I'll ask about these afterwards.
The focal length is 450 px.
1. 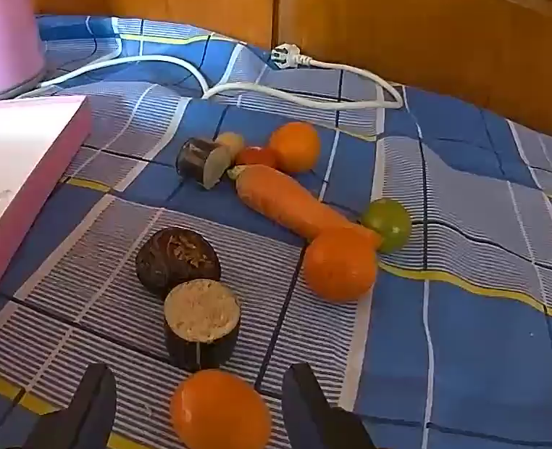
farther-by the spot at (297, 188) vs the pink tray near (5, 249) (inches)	2.7
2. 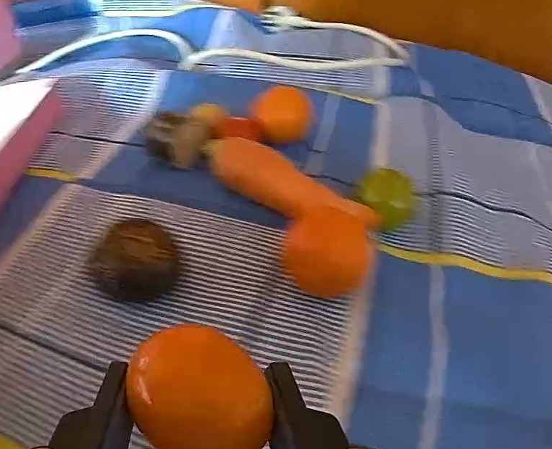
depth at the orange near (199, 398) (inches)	3.7
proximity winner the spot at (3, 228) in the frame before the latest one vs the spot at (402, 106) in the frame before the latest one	spot at (3, 228) in the frame before the latest one
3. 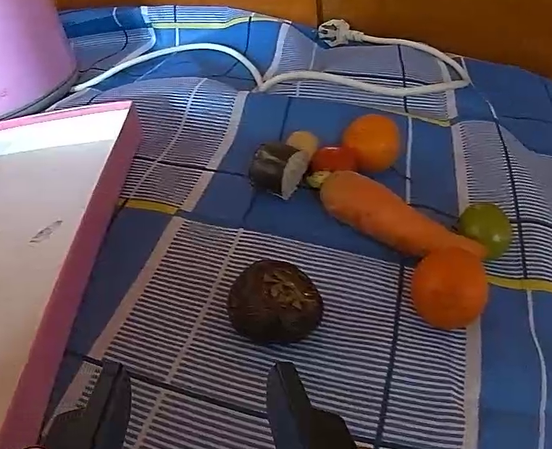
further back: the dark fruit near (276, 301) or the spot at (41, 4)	spot at (41, 4)
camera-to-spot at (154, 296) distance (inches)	8.6
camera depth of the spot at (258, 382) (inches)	7.3
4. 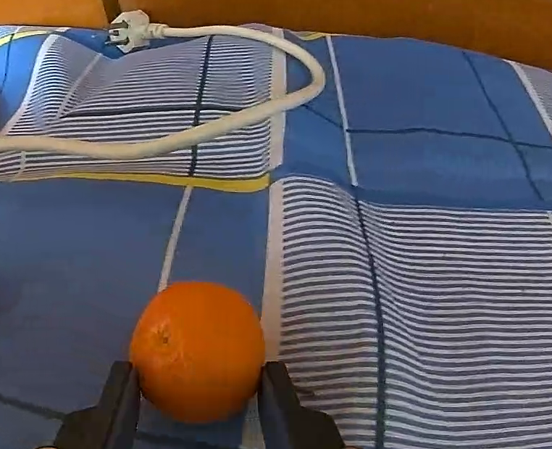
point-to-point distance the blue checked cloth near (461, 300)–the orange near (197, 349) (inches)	3.8
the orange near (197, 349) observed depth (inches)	4.2
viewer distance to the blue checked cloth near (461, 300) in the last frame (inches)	5.9
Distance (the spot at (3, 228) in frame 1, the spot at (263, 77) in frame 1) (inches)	13.4
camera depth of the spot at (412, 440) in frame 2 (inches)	5.7
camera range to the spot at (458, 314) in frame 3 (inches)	7.6
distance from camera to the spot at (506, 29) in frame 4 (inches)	11.5
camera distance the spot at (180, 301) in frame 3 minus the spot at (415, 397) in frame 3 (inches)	1.5
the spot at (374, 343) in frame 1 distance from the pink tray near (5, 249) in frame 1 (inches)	8.0
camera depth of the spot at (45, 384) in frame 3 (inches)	6.5
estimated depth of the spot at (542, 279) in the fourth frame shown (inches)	6.2
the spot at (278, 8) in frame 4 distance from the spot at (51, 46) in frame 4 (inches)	6.5
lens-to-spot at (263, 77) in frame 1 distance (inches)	18.6
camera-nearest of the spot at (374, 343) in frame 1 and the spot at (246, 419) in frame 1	spot at (246, 419) in frame 1
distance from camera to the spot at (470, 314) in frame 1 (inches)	9.5
